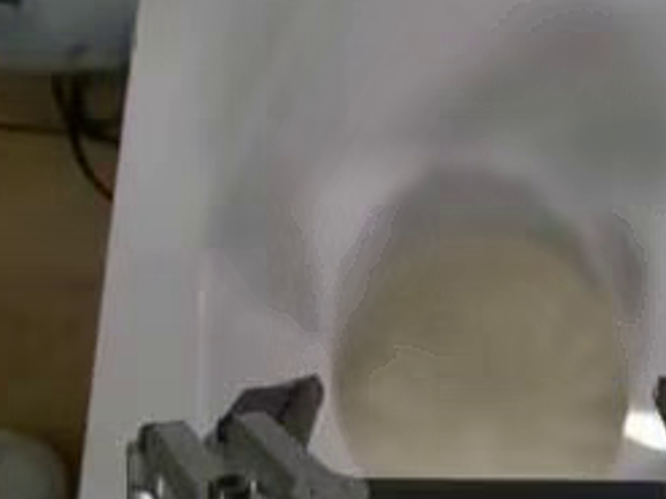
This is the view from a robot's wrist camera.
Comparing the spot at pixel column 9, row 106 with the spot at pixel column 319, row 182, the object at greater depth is the spot at pixel column 9, row 106.
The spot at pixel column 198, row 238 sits 0.275 m from the camera.
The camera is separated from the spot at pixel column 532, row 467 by 0.263 m.
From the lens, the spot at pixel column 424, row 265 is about 0.254 m away.
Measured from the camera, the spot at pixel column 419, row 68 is 0.245 m away.
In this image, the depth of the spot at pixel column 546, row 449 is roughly 0.261 m.
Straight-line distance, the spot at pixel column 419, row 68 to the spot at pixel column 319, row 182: 0.042 m.
